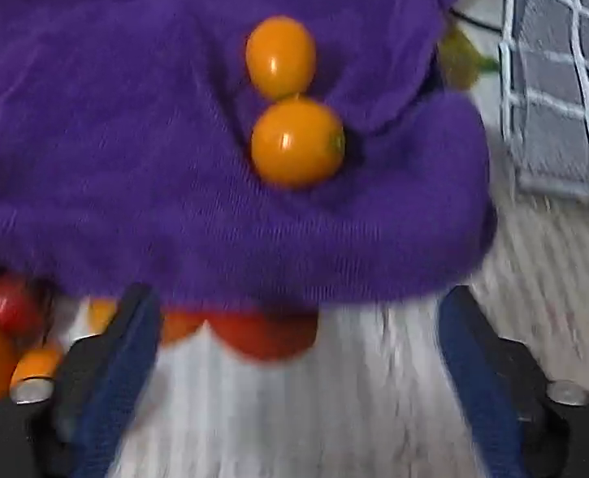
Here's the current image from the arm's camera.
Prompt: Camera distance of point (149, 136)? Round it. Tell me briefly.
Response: Point (149, 136) has a depth from the camera of 21 cm.

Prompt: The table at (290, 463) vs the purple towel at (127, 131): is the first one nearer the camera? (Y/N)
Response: Y

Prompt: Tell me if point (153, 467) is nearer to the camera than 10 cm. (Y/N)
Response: N

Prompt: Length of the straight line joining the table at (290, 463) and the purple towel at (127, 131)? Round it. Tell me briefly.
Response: As the crow flies, the table at (290, 463) to the purple towel at (127, 131) is 16 cm.

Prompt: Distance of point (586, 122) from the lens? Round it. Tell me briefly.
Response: From the lens, point (586, 122) is about 18 cm away.

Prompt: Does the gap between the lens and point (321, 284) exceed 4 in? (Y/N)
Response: Y

